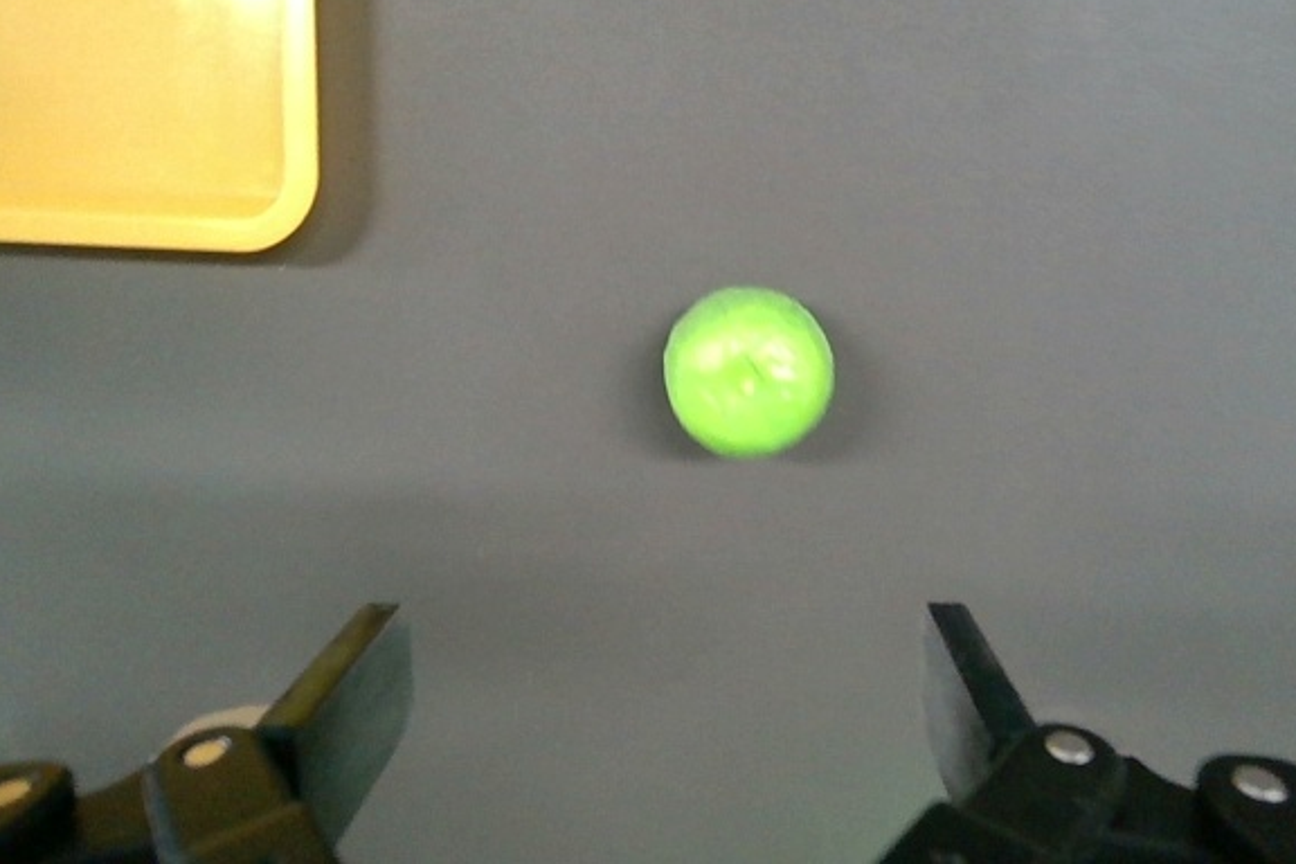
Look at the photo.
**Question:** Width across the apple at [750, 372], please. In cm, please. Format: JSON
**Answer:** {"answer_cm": 7.1}

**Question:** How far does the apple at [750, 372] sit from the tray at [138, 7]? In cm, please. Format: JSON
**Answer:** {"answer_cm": 33.5}

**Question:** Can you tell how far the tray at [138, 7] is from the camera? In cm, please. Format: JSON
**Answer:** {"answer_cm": 40.5}

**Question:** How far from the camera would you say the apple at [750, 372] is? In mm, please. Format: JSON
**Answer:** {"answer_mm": 353}

